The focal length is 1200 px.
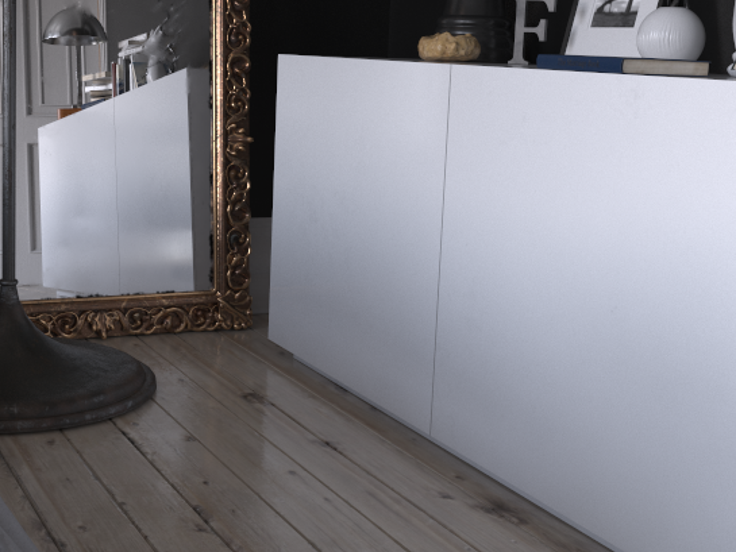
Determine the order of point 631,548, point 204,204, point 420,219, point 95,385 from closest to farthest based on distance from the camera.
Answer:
point 631,548 < point 420,219 < point 95,385 < point 204,204

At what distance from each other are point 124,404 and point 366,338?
2.03ft

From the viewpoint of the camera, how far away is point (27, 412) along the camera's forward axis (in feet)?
9.04

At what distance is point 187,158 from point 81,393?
107 centimetres

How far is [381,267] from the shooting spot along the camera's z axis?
115 inches

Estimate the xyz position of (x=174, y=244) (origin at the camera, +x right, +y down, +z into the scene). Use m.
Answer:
(-0.61, -0.10, 3.72)

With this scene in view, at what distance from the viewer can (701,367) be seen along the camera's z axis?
1.99 metres

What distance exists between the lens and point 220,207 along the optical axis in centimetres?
376

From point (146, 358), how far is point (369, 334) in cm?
79

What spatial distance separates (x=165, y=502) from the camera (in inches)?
94.2

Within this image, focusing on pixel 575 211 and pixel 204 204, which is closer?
pixel 575 211

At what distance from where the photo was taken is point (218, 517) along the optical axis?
2334mm

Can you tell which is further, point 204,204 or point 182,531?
point 204,204

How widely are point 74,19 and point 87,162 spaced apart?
429mm

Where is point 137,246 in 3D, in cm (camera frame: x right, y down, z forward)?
(-71, -9, 366)

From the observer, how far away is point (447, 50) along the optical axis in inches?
120

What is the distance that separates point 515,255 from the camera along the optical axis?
7.96ft

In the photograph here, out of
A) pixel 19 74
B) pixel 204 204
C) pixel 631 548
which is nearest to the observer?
pixel 631 548

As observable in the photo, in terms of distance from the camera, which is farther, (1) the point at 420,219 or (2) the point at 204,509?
(1) the point at 420,219

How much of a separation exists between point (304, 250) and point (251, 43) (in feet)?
3.12

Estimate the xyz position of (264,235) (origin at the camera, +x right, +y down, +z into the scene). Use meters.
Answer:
(-0.35, -0.14, 4.04)

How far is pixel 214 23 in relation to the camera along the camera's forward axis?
3.69m

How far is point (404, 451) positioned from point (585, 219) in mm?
814
